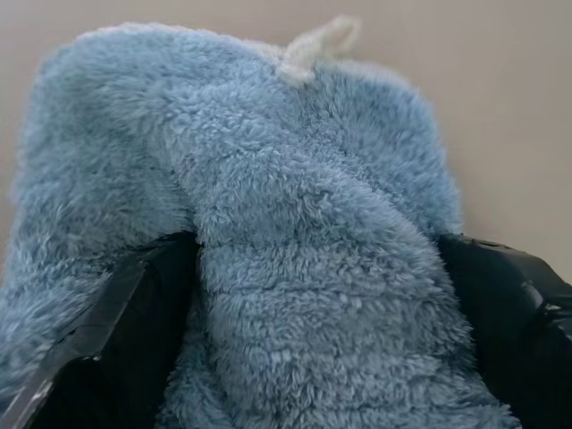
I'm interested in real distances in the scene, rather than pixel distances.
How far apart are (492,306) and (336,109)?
0.193 ft

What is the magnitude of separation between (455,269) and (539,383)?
2.8 centimetres

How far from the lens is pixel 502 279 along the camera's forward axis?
0.07 meters

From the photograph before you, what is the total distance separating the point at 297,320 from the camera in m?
0.07

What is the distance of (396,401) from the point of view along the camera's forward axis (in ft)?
0.22

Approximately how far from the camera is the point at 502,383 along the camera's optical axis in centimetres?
6.8

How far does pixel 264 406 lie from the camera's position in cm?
7.0

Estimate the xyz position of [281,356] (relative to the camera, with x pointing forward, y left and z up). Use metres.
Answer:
(0.070, 0.000, -0.029)

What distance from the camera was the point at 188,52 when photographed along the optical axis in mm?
91

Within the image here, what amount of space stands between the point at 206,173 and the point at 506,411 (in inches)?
3.16

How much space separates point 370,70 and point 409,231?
47mm

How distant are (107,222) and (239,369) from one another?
0.05 meters

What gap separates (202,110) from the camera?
0.09 meters

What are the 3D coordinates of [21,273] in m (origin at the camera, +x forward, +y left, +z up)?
(0.078, 0.059, -0.013)

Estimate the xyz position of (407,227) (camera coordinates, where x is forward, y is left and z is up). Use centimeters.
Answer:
(8.3, -3.0, -0.3)

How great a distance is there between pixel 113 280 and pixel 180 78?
0.172 ft

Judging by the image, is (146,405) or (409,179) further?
(409,179)

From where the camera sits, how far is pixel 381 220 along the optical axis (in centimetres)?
8.0

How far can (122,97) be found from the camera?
0.284 ft
